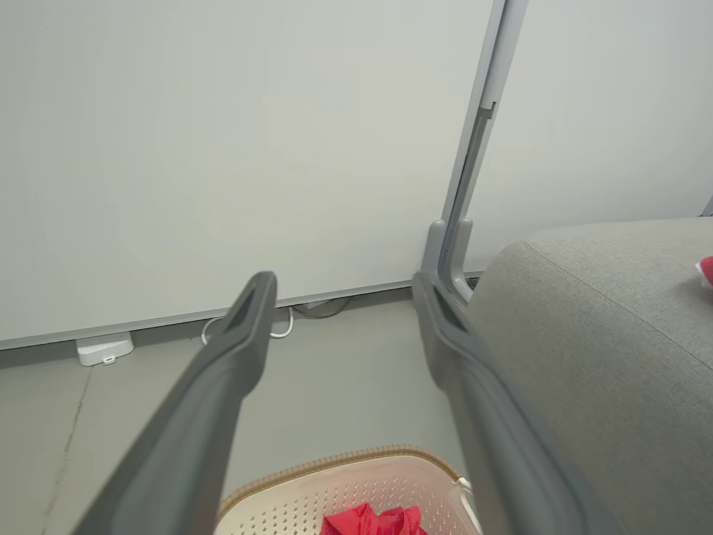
Operator: depth from camera for the spot at pixel (148, 251)
Robot: Around 24.3 in.
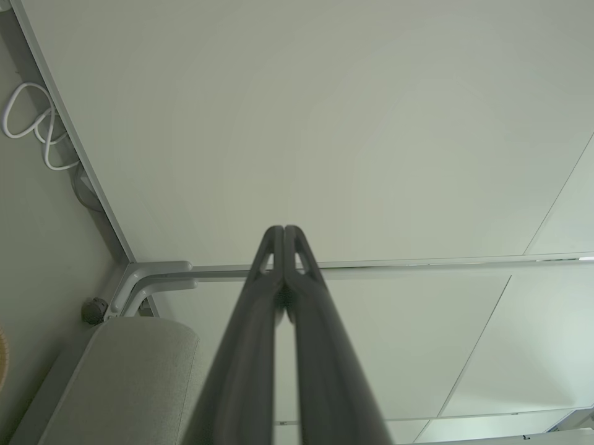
Operator: depth from camera for the spot at pixel (39, 222)
Robot: Around 24.0 in.
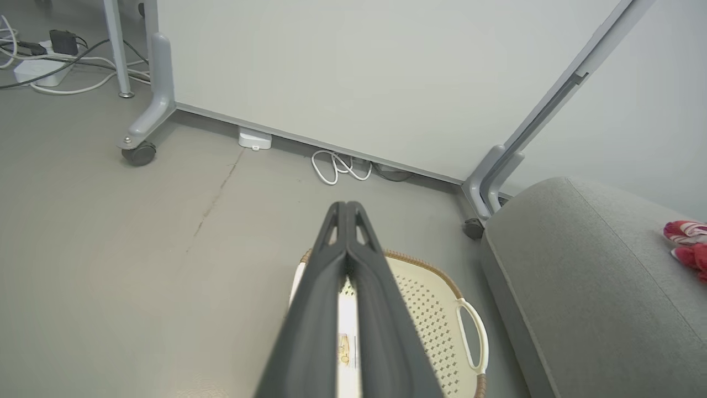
Operator: depth from camera for the spot at pixel (190, 290)
Robot: Around 18.3 in.
